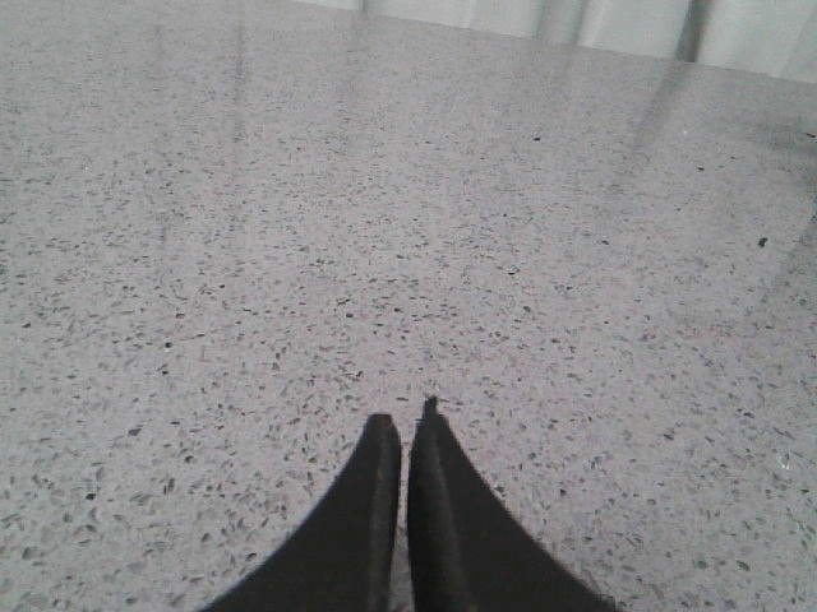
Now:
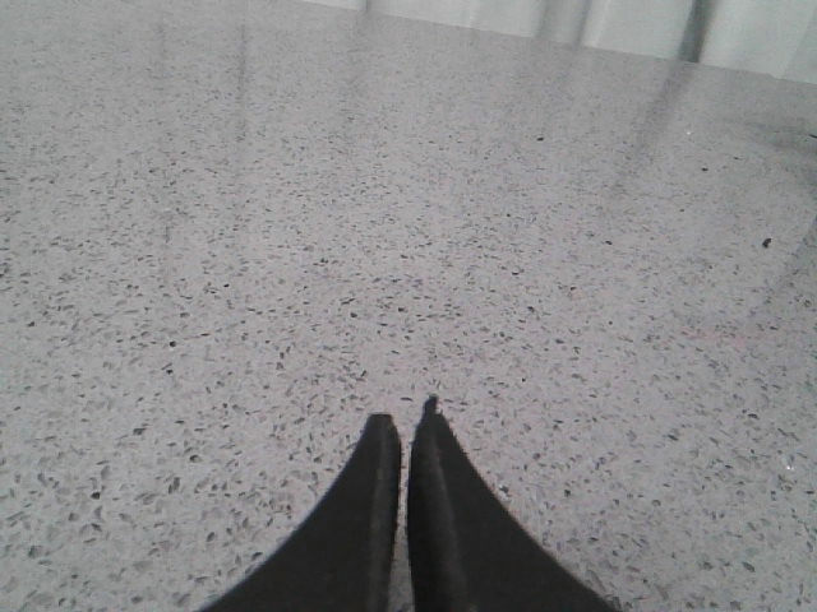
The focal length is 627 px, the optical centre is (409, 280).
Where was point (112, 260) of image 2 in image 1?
[108, 261]
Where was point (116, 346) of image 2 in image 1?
[112, 347]
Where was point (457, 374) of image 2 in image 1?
[453, 374]
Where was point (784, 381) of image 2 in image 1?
[779, 380]
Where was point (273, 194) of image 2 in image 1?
[270, 195]
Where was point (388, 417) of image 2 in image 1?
on the gripper
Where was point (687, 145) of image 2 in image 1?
[684, 145]
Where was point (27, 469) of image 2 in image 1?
[22, 471]
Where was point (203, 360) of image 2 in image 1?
[199, 360]
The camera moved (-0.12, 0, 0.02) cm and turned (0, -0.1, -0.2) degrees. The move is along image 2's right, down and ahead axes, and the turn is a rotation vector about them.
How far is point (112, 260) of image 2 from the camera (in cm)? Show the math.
Match in image 1: (108, 261)
Lens distortion: small
With the camera's turn undone = (108, 261) rotated by (0, 0.1, 0.2) degrees = (109, 260)
Parallax in x = 109 − 112 = -3 px, too small to triangulate
Depth ≈ 21.7 cm
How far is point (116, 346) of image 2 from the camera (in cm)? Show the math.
Match in image 1: (112, 347)
Lens distortion: small
With the camera's turn undone = (112, 347) rotated by (0, 0.1, 0.2) degrees = (113, 346)
Parallax in x = 113 − 116 = -3 px, too small to triangulate
Depth ≈ 18.5 cm
